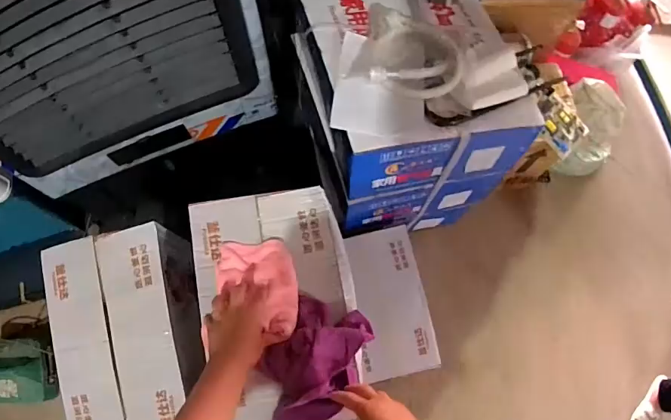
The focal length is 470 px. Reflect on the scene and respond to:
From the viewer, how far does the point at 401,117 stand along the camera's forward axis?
740 mm

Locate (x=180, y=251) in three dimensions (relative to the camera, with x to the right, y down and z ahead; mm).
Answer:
(-277, 72, 798)

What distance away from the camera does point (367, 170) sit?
81.9cm

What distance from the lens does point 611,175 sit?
57.99 inches

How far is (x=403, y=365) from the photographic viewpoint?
3.205 feet

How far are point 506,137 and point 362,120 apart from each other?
27.8cm

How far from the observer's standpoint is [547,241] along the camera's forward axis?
4.600ft

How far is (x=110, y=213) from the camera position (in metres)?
1.331

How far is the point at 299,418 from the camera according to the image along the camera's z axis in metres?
0.591

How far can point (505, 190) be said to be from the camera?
1461 mm

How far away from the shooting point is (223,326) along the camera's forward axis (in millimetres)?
560

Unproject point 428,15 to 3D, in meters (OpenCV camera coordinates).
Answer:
(0.196, -0.390, 0.864)

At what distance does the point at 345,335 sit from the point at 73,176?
71.2 centimetres

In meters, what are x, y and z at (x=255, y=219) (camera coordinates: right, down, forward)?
(-0.122, 0.014, 0.707)
